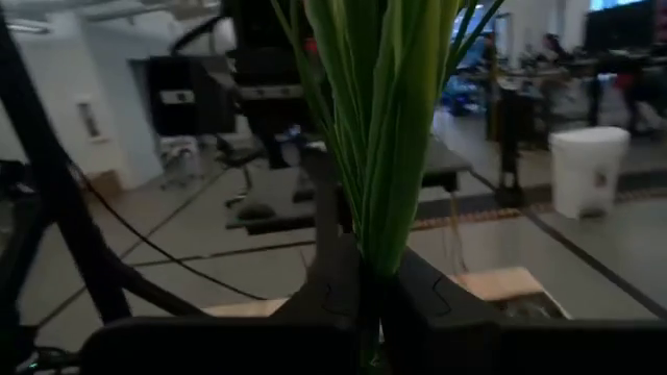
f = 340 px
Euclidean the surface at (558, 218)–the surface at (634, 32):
2.57 metres
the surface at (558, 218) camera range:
2.57 metres
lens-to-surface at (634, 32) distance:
3.54 metres
